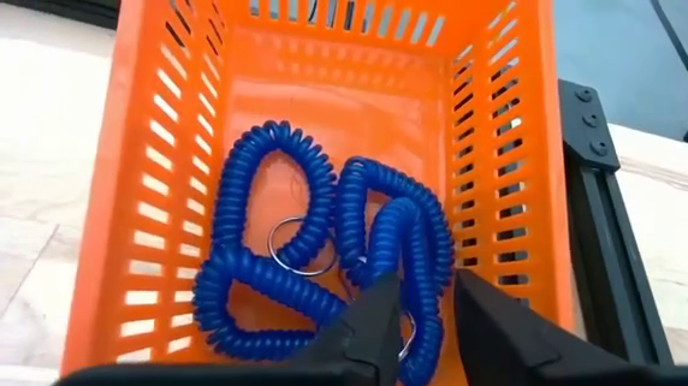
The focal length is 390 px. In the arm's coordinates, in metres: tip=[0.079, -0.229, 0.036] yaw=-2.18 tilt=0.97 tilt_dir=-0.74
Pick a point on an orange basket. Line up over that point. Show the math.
Orange basket: pixel (413, 79)
Going straight down, the gripper lands at: (390, 336)
Error right in the image ~ 0.007 m
Error up in the image ~ 0.122 m
Image right, in the arm's axes = (cos(yaw), sin(yaw)) = (cos(-2.18), sin(-2.18)) = (-0.572, -0.820)
Image up, in the arm's axes = (-sin(yaw), cos(yaw)) = (0.820, -0.572)
Move = error right * image right + error up * image up = 0.007 * (-0.572, -0.820) + 0.122 * (0.820, -0.572) = (0.096, -0.076) m
Target = tip + move = (0.079, -0.229) + (0.096, -0.076) = (0.175, -0.305) m
Length of the move = sqrt(0.096**2 + (-0.076)**2) = 0.122 m
Already lined up (within 0.02 m)? 0.122 >= 0.02, so no
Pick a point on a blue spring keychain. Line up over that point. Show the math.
Blue spring keychain: pixel (410, 235)
Going straight down, the gripper lands at: (390, 336)
Error right in the image ~ 0.005 m
Error up in the image ~ 0.034 m
Image right, in the arm's axes = (cos(yaw), sin(yaw)) = (cos(-2.18), sin(-2.18)) = (-0.572, -0.820)
Image up, in the arm's axes = (-sin(yaw), cos(yaw)) = (0.820, -0.572)
Move = error right * image right + error up * image up = 0.005 * (-0.572, -0.820) + 0.034 * (0.820, -0.572) = (0.025, -0.024) m
Target = tip + move = (0.079, -0.229) + (0.025, -0.024) = (0.104, -0.253) m
Length of the move = sqrt(0.025**2 + (-0.024)**2) = 0.035 m
Already lined up (within 0.02 m)? 0.035 >= 0.02, so no
